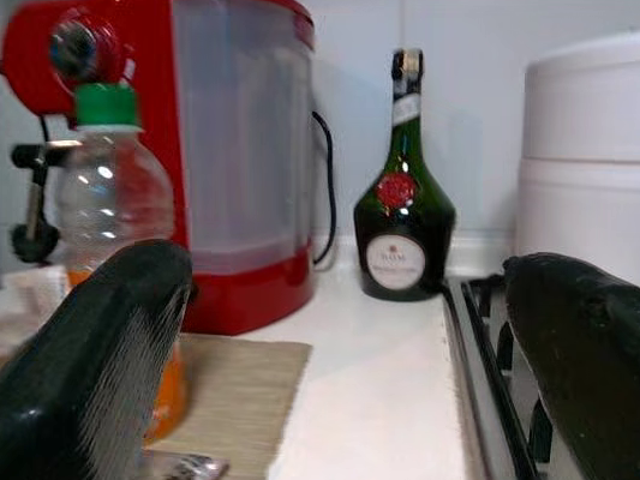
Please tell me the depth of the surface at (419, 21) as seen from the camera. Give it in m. 0.525 m
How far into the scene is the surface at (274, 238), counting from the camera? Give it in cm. 41.1 cm
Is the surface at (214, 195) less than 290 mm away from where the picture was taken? no
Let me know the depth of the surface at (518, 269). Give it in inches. 3.9 in
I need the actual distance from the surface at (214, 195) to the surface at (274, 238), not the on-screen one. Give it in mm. 67 mm
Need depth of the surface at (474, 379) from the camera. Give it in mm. 296 mm
